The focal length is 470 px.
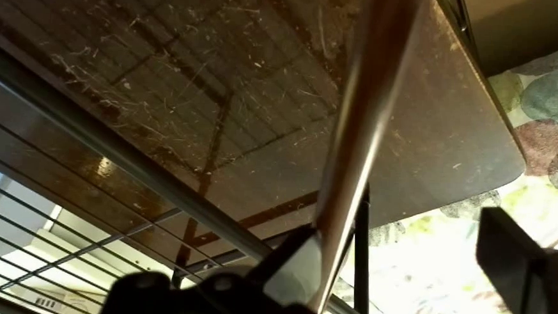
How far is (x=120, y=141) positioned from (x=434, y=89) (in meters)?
0.255

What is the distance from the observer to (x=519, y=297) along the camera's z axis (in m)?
0.126

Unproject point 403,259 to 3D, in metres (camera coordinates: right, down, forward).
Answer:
(0.377, 0.310, 1.386)

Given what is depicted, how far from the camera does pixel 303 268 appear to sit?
0.124 meters

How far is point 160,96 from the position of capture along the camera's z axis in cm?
43.6

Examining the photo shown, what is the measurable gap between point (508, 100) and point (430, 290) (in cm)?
72.3

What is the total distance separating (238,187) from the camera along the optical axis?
0.522 metres

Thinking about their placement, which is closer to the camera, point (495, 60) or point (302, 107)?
point (302, 107)

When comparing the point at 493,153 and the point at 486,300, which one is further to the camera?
the point at 486,300

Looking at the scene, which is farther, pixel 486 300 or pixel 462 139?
pixel 486 300

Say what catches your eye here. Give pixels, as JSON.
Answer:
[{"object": "hanger", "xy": [371, 89]}]

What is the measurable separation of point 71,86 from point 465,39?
0.345m

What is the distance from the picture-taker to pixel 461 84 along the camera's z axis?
38.5 centimetres

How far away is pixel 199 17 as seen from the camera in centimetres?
36.7

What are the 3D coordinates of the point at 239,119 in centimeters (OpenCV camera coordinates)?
(-3.7, -3.5, 44.5)

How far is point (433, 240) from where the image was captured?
1286 mm

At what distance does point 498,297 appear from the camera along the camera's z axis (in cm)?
148.5
